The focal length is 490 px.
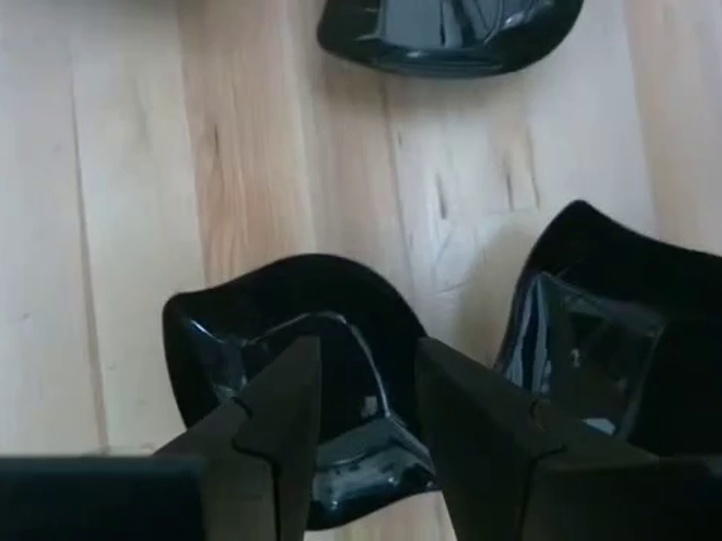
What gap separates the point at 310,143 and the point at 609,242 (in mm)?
110

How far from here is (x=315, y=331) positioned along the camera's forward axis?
170mm

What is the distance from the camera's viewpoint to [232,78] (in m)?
0.187

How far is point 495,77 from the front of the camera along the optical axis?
7.74 inches

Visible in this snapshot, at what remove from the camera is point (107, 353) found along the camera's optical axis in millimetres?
177

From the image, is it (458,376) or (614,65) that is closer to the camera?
(458,376)

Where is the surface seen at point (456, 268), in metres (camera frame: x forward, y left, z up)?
(0.192, -0.036, 0.001)

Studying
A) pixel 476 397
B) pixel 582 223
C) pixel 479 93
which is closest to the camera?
pixel 476 397

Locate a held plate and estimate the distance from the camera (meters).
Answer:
(294, 322), 0.169 meters

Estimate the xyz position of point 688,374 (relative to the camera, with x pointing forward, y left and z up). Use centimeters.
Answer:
(17.5, -11.1, -3.6)

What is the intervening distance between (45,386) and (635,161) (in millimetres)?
244

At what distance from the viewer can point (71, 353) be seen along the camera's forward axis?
176mm

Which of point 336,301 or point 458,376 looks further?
point 336,301

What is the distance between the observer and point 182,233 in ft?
0.596

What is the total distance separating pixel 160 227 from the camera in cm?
18.1

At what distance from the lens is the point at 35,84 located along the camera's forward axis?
179 mm

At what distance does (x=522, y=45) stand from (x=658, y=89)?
6.4cm

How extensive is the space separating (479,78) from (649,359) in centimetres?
12.1
